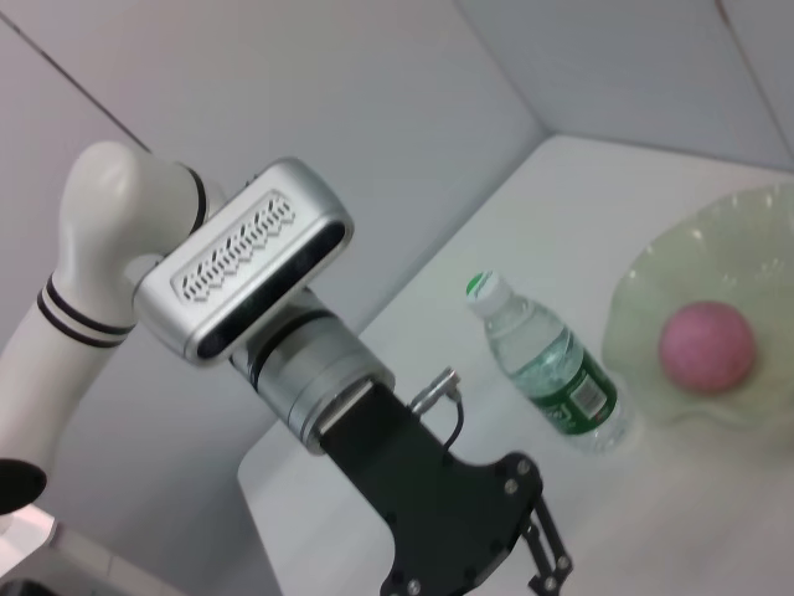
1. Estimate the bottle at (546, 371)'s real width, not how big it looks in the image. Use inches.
Roughly 2.3 inches.
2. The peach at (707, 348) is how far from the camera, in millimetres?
Its depth is about 533 millimetres.
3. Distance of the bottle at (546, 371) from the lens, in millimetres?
Approximately 549 millimetres.
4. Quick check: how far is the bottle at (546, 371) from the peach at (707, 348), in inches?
approx 4.4 inches
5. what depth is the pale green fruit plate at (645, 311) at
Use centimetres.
Roughly 61.1 centimetres.
